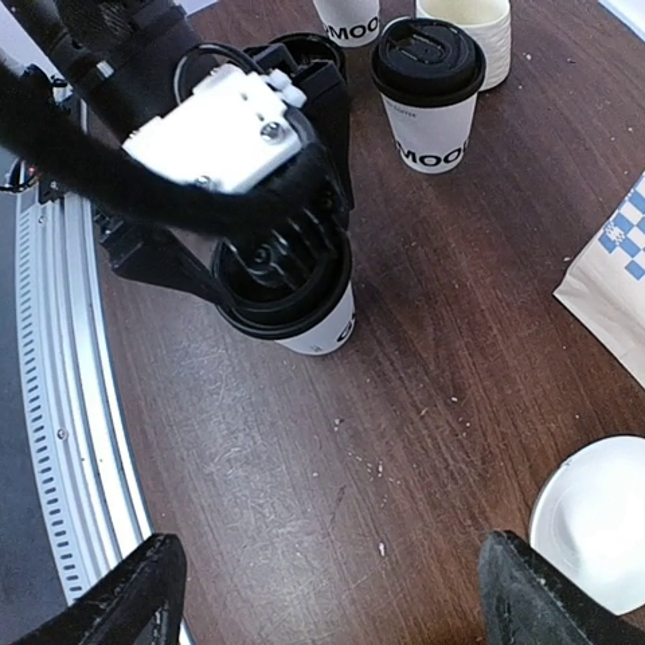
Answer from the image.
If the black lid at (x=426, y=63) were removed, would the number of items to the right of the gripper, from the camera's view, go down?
yes
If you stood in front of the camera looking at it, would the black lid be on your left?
yes
